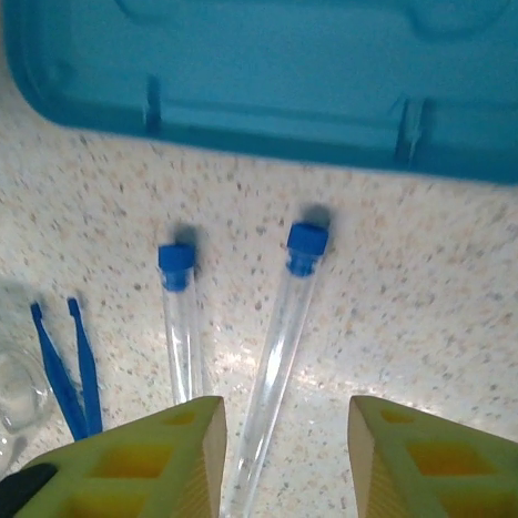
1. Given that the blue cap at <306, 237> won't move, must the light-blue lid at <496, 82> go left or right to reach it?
left
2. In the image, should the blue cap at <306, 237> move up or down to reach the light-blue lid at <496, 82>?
up
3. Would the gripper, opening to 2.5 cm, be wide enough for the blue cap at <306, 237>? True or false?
true
